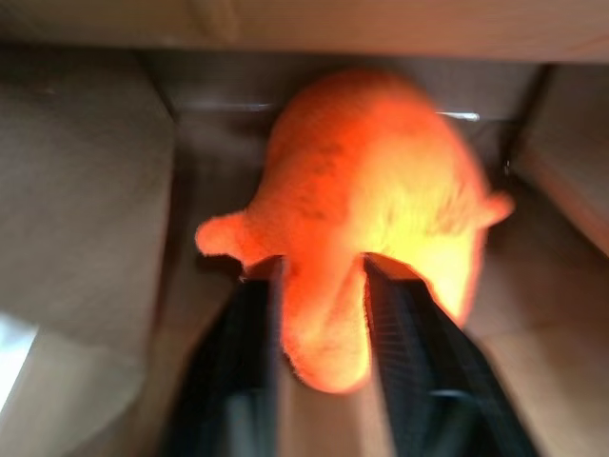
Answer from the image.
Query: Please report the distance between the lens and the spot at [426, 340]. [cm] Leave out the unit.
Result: 6.8
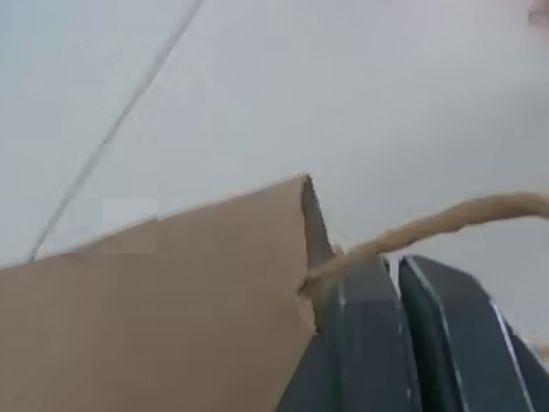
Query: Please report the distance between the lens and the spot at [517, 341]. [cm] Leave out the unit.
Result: 6.8
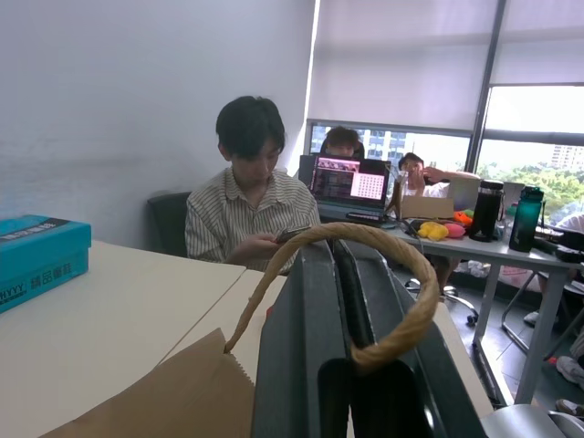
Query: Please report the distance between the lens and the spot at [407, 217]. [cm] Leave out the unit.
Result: 118.9
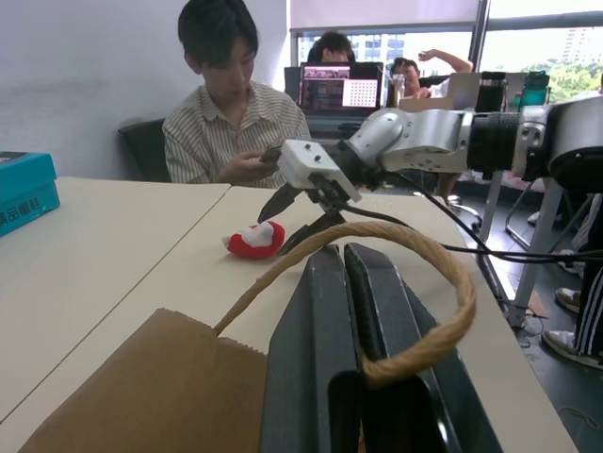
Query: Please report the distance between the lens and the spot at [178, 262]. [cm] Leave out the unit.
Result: 49.4
